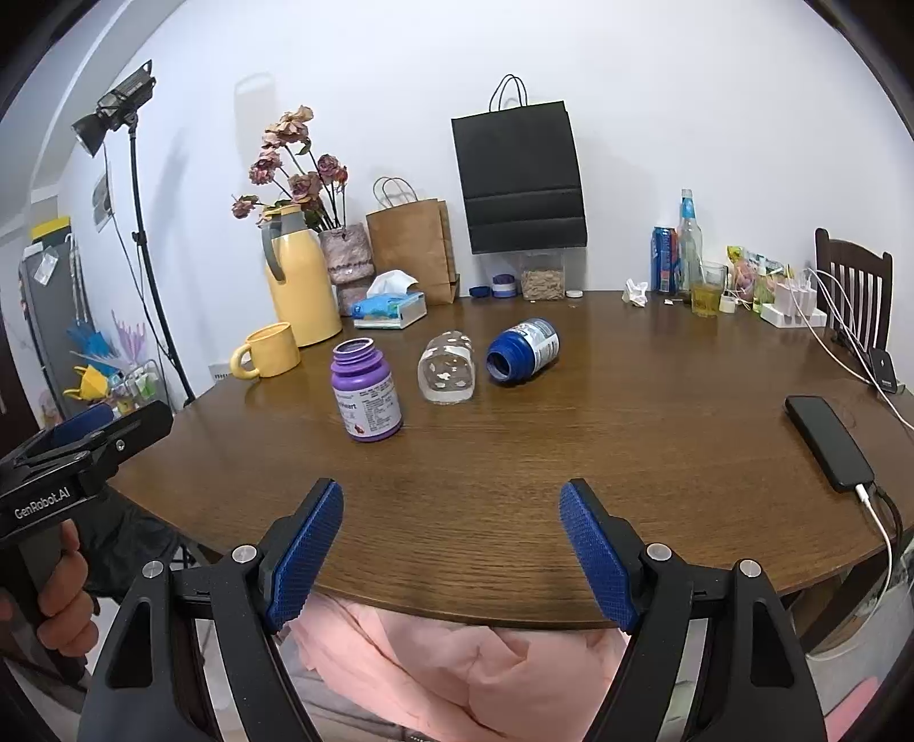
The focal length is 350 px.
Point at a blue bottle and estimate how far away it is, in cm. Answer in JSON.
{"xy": [525, 346], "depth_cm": 40.2}
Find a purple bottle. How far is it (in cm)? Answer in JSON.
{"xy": [360, 372], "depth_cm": 33.0}
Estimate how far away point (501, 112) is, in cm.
55.8
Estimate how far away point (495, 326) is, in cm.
63.9
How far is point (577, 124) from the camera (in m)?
0.62
